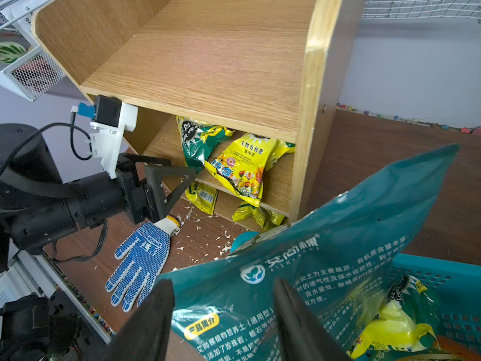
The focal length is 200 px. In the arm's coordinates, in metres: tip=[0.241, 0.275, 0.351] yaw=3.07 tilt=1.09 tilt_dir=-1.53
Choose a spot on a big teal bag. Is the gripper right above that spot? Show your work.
Big teal bag: pixel (217, 327)
Where the gripper would land: (238, 305)
Gap right in the image ≈ -0.016 m
Gap up in the image ≈ -0.012 m
Image right, in the arm's axes = (cos(yaw), sin(yaw)) = (cos(3.07), sin(3.07)) = (-0.997, 0.072)
Image up, in the arm's axes = (-sin(yaw), cos(yaw)) = (-0.072, -0.997)
Move = gap right * image right + gap up * image up = -0.016 * (-0.997, 0.072) + (-0.012) * (-0.072, -0.997) = (0.017, 0.011) m
Goal = tip + move = (0.241, 0.275) + (0.017, 0.011) = (0.258, 0.286) m
Length of the move = sqrt(0.017^2 + 0.011^2) = 0.02025 m
Lined up (within 0.02 m)? 0.02025 >= 0.02, so no
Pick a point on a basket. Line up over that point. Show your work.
Basket: pixel (457, 285)
Where the gripper would land: (238, 305)
Gap right in the image ≈ 0.272 m
Gap up in the image ≈ 0.035 m
Image right, in the arm's axes = (cos(yaw), sin(yaw)) = (cos(3.07), sin(3.07)) = (-0.997, 0.072)
Image up, in the arm's axes = (-sin(yaw), cos(yaw)) = (-0.072, -0.997)
Move = gap right * image right + gap up * image up = 0.272 * (-0.997, 0.072) + 0.035 * (-0.072, -0.997) = (-0.274, -0.015) m
Goal = tip + move = (0.241, 0.275) + (-0.274, -0.015) = (-0.033, 0.260) m
Length of the move = sqrt((-0.274)^2 + (-0.015)^2) = 0.274 m
Lined up before the move (within 0.02 m)? 0.274 >= 0.02, so no
